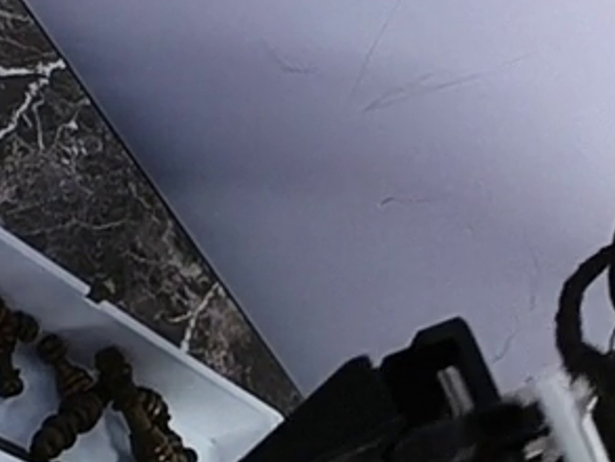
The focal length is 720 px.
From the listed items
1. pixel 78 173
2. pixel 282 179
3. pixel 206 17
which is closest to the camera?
pixel 78 173

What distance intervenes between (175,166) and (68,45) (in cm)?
12.2

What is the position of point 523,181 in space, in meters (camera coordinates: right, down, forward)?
(0.151, -0.036, 0.490)

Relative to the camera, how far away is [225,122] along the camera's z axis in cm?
50.8

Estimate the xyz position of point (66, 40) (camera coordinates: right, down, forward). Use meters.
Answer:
(-0.174, -0.143, 0.498)

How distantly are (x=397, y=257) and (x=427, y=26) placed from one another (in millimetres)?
167

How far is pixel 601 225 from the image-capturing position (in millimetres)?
493

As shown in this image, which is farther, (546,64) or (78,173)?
(546,64)

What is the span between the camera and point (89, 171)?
0.399m

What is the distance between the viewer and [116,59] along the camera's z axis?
50.0cm

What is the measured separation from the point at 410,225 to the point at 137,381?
0.255 metres

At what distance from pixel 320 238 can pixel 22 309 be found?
0.923 ft

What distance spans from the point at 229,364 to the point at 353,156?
0.557ft

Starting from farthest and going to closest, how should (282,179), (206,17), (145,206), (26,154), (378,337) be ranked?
(378,337)
(282,179)
(206,17)
(145,206)
(26,154)

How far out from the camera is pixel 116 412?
309 mm

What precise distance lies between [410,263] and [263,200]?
0.382ft

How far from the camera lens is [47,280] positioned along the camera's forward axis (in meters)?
0.270

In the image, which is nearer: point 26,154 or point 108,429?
point 108,429

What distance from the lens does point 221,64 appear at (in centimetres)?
49.2

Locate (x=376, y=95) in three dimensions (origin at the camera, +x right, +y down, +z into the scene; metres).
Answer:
(0.047, -0.092, 0.485)

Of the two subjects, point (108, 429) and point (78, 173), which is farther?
point (78, 173)

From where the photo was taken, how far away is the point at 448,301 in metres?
0.532

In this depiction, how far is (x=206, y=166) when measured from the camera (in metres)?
0.521
